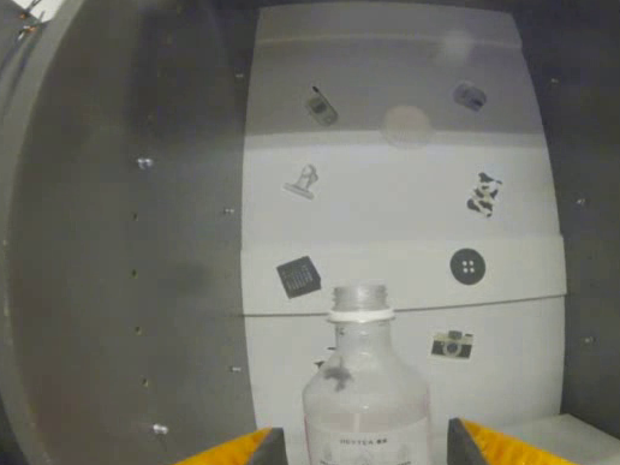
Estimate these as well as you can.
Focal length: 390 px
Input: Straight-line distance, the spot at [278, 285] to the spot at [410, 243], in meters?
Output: 0.072 m.
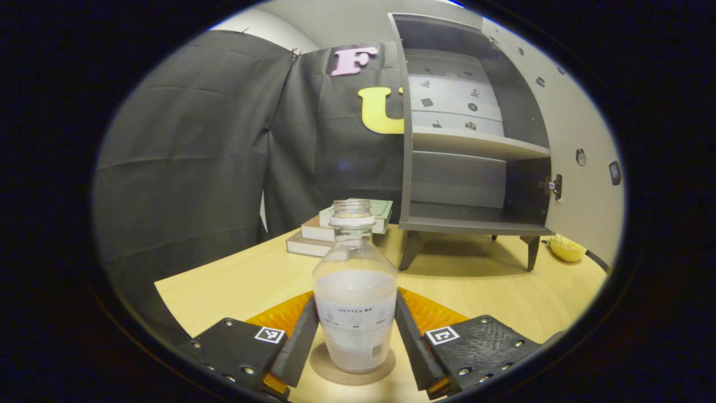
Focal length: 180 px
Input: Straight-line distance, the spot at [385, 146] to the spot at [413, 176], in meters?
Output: 0.146 m.
